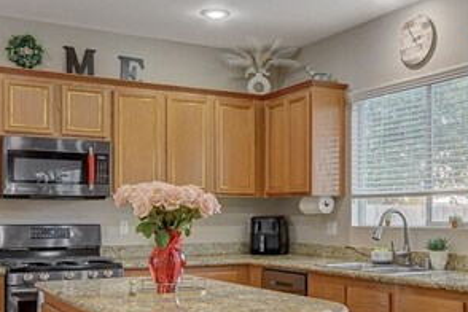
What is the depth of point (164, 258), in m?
2.812
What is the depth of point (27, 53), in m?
4.883
